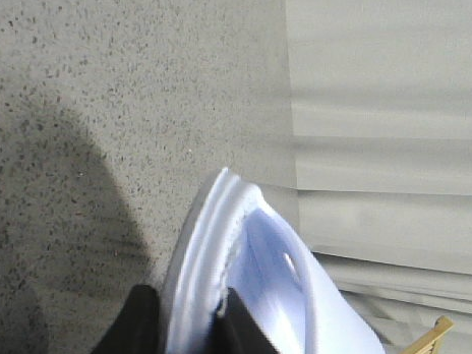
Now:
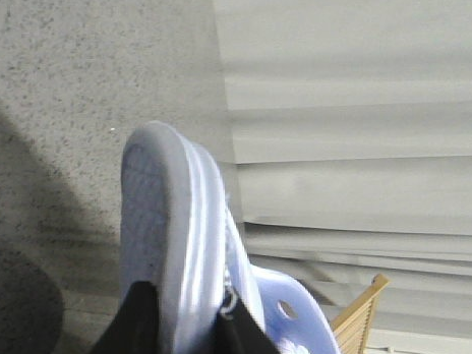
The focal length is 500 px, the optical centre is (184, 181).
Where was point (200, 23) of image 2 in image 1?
[274, 50]
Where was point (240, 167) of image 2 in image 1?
[301, 193]
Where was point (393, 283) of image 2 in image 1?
[457, 327]
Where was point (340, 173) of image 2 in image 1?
[407, 207]
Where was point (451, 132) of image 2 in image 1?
out of view
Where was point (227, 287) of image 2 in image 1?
moved
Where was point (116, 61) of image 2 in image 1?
[197, 85]
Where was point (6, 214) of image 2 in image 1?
[95, 226]
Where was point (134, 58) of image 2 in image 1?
[213, 82]
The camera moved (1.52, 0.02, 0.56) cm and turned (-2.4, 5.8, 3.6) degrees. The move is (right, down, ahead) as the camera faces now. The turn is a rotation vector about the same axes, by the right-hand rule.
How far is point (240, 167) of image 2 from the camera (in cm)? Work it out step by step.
Match in image 1: (301, 193)
Lens distortion: small
With the camera's turn undone = (301, 193) rotated by (2.4, -5.8, -3.6) degrees = (249, 166)
Disparity in x = 249 - 240 = 9 px, too small to triangulate
Estimated depth ~ 88.2 cm
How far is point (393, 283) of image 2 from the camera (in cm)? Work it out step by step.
Match in image 1: (457, 327)
Lens distortion: small
With the camera's turn undone = (457, 327) rotated by (2.4, -5.8, -3.6) degrees = (400, 283)
Disparity in x = 400 - 393 = 7 px, too small to triangulate
Estimated depth ~ 111.7 cm
